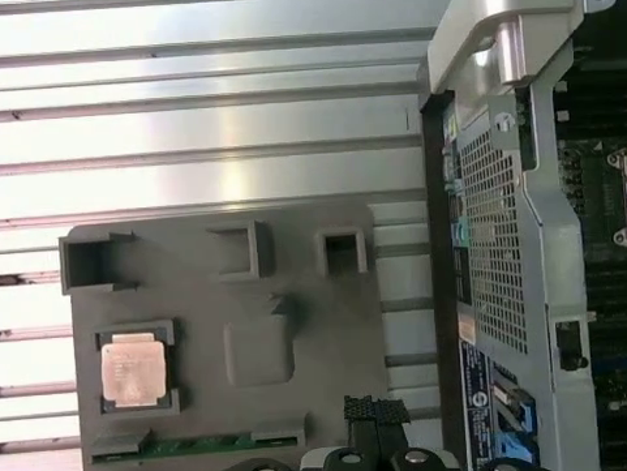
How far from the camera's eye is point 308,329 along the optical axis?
36.9cm

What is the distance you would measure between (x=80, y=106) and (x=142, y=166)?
0.213ft

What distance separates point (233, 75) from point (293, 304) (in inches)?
6.83

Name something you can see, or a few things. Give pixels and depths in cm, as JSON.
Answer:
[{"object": "raised metal side wall", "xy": [501, 166], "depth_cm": 24.6}]

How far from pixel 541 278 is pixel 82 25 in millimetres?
363

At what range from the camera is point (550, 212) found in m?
0.208

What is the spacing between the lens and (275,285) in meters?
0.370

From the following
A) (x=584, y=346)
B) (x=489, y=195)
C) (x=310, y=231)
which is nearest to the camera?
(x=584, y=346)

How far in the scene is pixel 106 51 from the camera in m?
0.384

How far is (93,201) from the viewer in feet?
1.252

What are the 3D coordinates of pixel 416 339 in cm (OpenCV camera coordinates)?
(7.5, 7.6, 37.2)

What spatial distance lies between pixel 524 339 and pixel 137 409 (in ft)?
0.857

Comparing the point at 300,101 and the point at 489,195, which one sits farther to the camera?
the point at 300,101

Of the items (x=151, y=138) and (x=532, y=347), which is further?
(x=151, y=138)

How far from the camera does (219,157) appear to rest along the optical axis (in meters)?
0.380

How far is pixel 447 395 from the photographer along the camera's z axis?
0.357 m

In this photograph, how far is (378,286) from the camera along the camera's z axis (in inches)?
14.53

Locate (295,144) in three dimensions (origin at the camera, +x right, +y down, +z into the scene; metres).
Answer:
(-0.013, -0.067, 0.379)
